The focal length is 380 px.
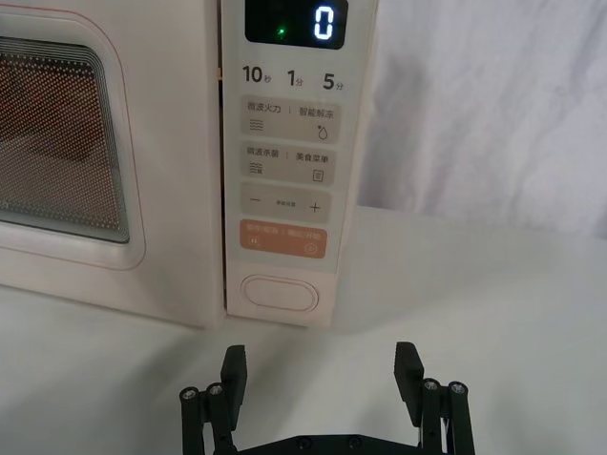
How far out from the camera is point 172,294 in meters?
0.29

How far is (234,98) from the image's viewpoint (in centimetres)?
21.6

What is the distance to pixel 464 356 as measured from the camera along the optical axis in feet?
0.97

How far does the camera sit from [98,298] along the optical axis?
30.6cm

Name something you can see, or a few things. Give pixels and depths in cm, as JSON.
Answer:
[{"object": "display", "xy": [295, 22], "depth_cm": 19.4}, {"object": "button", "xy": [279, 294], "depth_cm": 27.6}, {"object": "control panel", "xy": [285, 172], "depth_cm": 23.2}]

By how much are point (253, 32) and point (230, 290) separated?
17.3 cm

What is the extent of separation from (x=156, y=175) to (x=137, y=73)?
6.2cm

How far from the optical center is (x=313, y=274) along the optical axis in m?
0.26

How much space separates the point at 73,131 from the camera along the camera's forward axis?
24.3 cm

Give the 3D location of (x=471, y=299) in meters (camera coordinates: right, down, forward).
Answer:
(0.162, 0.069, 0.361)

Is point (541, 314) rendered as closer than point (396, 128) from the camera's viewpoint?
Yes

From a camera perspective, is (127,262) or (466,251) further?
(466,251)

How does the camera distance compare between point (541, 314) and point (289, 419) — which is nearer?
point (289, 419)

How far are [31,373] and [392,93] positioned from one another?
0.52m

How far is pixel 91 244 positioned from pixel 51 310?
68 millimetres

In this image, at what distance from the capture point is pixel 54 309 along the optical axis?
297mm

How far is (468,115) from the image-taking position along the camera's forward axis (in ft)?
1.75

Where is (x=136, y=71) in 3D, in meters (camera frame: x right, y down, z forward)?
(-0.097, -0.091, 0.217)
